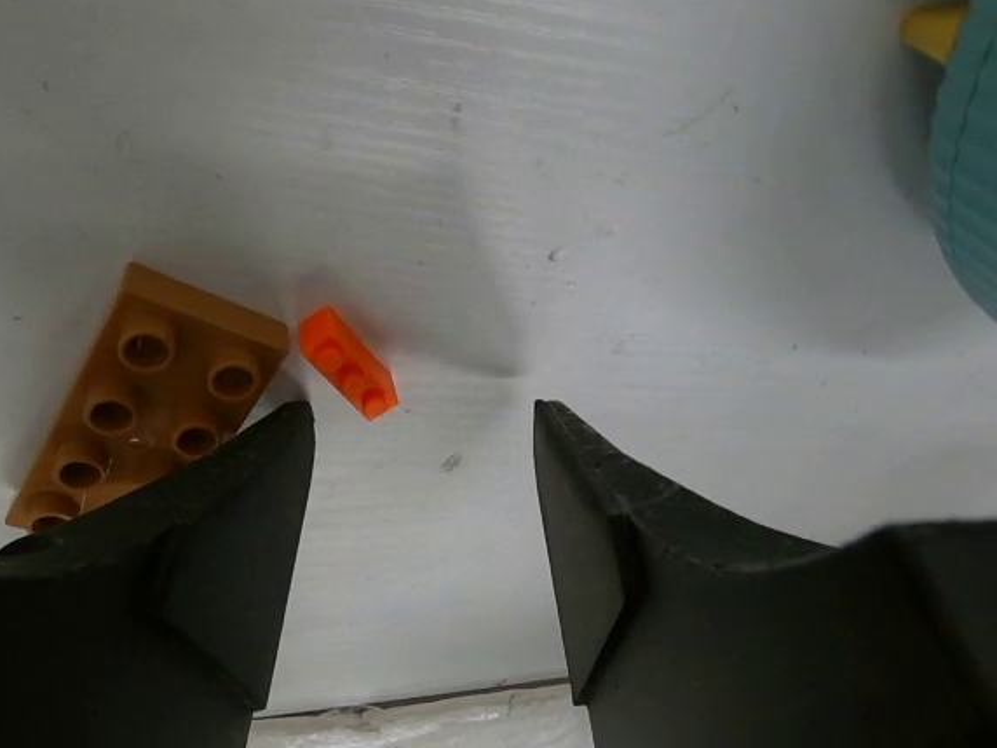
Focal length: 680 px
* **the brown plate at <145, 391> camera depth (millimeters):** 126
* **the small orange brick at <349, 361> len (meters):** 0.025
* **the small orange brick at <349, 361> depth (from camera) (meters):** 0.134
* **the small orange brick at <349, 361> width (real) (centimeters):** 1.1
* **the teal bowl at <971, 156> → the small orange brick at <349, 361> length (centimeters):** 11.6
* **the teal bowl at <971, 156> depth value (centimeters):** 11.5
